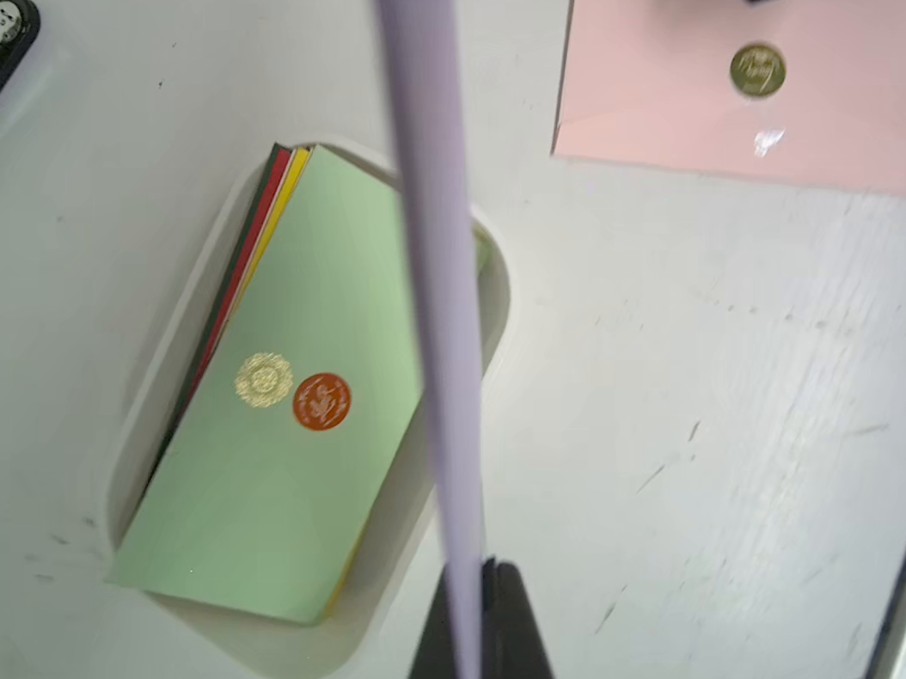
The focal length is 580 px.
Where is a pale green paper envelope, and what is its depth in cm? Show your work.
Pixel: (261, 491)
Edge pixels: (210, 361), (396, 451)
Span in the image = √((396 - 210)² + (451 - 361)²) = 207 px
Real span ≈ 10.3 cm
Depth = focal length · real span / span in the image = 580 · 10.3 / 207 = 28.9 cm
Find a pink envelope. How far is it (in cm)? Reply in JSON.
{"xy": [869, 122], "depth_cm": 31.6}
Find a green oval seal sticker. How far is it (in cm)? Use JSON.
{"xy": [755, 68], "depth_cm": 32.7}
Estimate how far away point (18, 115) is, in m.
0.404
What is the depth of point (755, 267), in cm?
32.0
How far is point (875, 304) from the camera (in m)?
0.310
